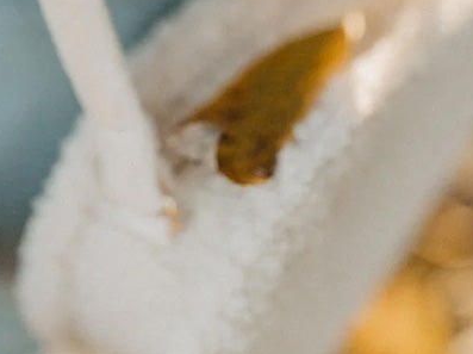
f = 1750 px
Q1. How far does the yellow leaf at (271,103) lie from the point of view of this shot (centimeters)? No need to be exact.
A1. ~53 centimeters

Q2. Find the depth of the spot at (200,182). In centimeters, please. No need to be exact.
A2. ~53 centimeters

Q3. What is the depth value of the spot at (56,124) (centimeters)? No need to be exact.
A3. ~59 centimeters

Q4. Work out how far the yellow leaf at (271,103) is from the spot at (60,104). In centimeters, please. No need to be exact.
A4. ~8 centimeters

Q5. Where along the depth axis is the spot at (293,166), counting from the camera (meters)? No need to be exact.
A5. ~0.52 meters

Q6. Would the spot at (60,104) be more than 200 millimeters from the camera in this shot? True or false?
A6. true

